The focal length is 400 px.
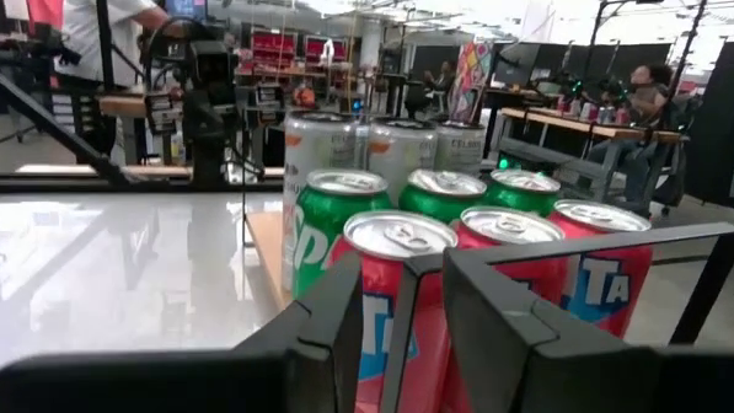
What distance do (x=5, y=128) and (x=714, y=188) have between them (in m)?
7.34

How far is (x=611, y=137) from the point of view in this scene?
12.860ft

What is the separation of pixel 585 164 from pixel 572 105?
0.94m

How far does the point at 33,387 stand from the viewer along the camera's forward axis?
37 millimetres

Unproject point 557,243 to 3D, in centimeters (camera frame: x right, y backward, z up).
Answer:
(7.8, -16.3, -1.5)

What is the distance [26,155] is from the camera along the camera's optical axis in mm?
3197

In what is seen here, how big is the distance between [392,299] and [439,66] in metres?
5.83

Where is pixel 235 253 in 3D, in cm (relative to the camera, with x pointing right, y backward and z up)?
(-16.8, -50.7, -6.1)

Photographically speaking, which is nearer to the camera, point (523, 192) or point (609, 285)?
point (609, 285)

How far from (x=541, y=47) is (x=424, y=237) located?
6120mm

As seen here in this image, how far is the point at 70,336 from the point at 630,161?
4972 mm

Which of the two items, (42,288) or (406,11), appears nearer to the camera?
(42,288)

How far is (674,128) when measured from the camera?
14.249 ft

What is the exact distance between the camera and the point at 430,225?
0.20 meters

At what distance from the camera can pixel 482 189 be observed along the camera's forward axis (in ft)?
0.90

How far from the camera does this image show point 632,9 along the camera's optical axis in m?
4.47

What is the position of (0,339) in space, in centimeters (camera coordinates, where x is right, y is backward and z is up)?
(-30.0, -32.0, -10.9)

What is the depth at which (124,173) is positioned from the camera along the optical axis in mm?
696

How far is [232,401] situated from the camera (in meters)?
0.04

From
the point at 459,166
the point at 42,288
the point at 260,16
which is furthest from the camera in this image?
the point at 260,16

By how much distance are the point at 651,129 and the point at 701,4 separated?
1.27 meters

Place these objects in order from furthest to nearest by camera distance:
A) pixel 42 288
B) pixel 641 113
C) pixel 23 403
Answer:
pixel 641 113, pixel 42 288, pixel 23 403

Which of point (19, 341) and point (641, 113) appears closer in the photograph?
point (19, 341)
